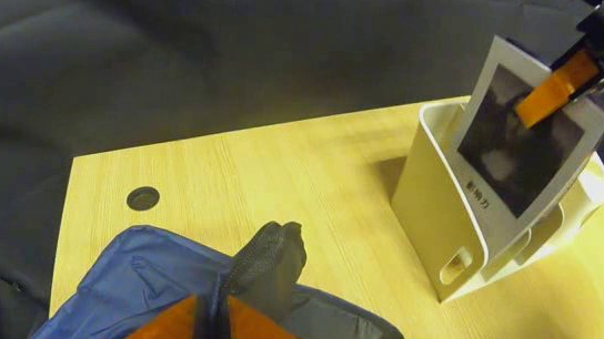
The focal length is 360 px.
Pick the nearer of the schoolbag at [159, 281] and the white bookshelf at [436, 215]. The schoolbag.
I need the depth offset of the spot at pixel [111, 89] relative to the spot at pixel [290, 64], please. -0.084 meters.
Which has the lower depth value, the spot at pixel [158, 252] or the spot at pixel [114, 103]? The spot at pixel [158, 252].
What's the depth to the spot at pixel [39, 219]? 0.587 meters.
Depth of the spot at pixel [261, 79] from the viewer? 0.571 meters.
